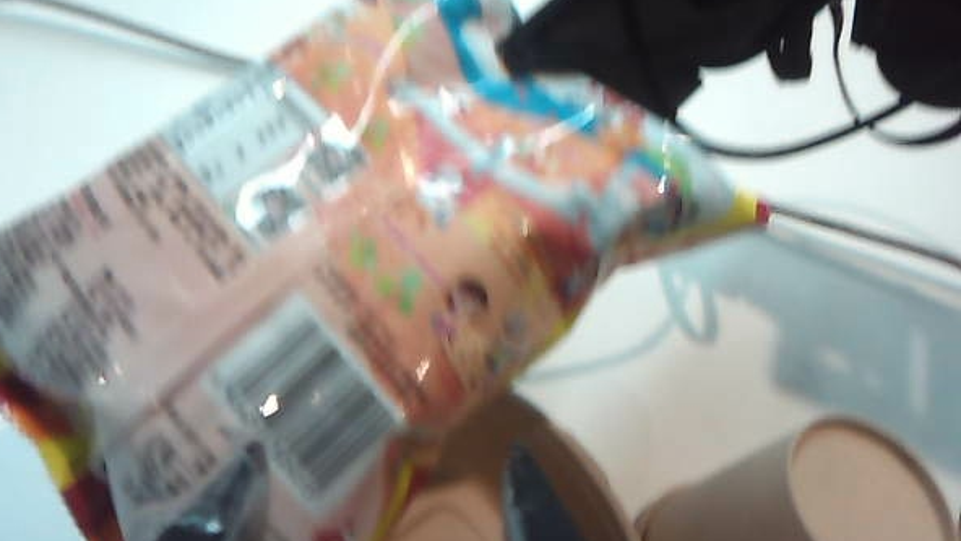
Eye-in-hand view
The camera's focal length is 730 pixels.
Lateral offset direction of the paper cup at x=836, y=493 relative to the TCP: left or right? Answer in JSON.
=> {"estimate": "right"}
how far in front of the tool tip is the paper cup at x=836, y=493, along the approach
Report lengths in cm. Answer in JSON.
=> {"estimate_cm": 9}
